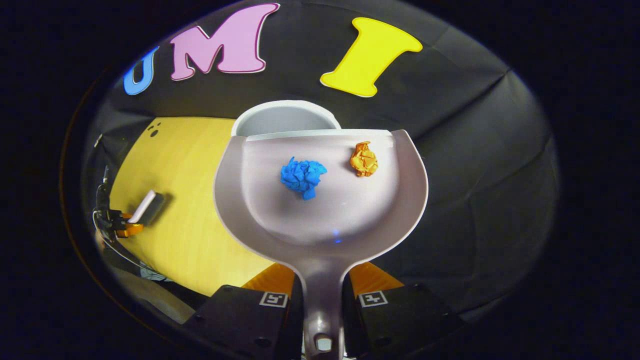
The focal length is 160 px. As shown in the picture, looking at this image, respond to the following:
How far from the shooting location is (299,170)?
0.553 feet

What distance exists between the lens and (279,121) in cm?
38.5

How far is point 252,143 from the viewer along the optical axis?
7.22 inches

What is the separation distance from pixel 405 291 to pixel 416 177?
0.123m

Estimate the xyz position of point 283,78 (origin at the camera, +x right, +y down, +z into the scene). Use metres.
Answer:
(-0.099, -0.319, 0.330)

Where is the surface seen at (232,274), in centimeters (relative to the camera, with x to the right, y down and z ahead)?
(-23.7, 27.5, 31.6)

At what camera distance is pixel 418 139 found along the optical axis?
1.588 ft

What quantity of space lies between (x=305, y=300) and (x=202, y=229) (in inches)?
17.22

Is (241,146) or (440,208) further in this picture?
(440,208)

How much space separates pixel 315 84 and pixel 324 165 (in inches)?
12.96

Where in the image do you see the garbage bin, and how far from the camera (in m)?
(285, 118), 0.380 m

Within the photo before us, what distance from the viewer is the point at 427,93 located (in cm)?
28.8

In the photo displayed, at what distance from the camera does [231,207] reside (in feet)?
0.456

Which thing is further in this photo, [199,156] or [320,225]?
[199,156]

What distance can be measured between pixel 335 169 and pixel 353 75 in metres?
0.317

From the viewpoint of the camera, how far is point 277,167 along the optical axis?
0.179m

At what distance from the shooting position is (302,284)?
0.084m

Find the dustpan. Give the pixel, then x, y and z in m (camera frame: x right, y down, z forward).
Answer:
(320, 200), at (-0.001, 0.020, 0.168)

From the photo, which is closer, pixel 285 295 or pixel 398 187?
pixel 285 295
